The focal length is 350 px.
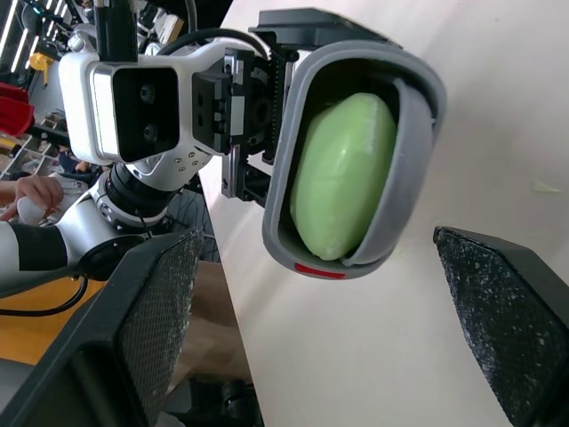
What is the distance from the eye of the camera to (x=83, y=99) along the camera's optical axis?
0.139 meters

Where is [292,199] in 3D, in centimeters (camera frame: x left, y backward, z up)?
(-0.1, -9.7, 0.3)

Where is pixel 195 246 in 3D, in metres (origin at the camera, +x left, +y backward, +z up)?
(0.026, -0.097, -0.010)

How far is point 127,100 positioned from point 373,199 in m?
0.116

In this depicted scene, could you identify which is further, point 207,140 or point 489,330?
point 207,140

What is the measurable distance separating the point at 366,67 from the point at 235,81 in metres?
0.092

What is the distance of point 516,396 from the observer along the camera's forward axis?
0.066 m

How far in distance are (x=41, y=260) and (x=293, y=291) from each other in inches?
8.94

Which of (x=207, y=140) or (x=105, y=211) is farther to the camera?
(x=105, y=211)

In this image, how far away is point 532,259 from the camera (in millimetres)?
71

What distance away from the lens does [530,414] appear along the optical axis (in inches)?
2.47

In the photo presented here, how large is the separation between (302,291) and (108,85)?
0.641 ft

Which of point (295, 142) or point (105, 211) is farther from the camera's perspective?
point (105, 211)

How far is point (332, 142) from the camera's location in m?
0.084

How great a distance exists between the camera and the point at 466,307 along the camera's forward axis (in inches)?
3.36

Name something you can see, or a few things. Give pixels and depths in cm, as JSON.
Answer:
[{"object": "green soap bar", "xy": [342, 173], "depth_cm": 8.2}]

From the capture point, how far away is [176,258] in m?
0.081

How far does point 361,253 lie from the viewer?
0.089 metres
